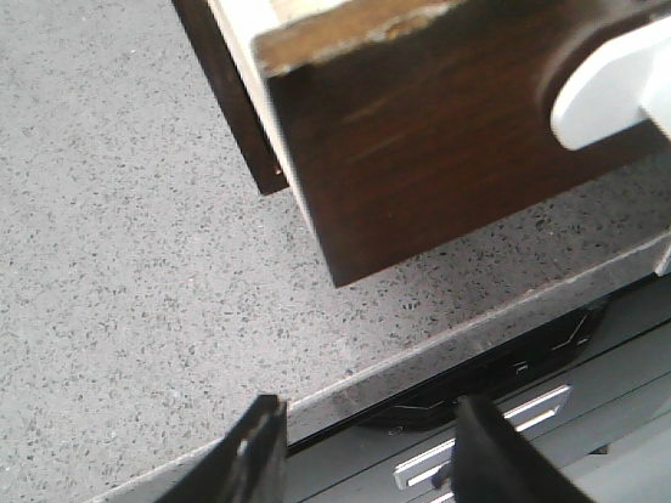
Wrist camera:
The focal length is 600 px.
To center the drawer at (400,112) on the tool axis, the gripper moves 0.6 cm right and 6.0 cm up.
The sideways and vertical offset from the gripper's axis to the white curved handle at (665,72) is 5.7 cm right and 6.6 cm up.
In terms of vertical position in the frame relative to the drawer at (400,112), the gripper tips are further down.
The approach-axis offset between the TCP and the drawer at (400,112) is 1.3 cm.
